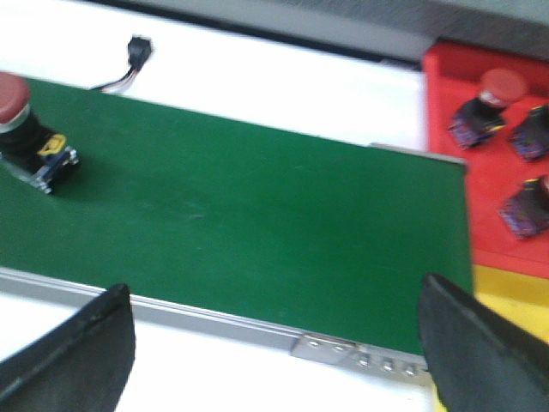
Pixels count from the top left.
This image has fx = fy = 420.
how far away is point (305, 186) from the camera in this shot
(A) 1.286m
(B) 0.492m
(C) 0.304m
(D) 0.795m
C
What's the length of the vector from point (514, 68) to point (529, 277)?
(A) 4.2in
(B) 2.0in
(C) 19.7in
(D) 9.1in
D
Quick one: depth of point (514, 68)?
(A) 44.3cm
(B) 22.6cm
A
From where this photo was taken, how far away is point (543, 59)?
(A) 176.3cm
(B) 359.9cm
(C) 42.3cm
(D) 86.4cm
C
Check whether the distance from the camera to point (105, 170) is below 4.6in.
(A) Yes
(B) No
B
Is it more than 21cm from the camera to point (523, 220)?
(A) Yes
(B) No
A
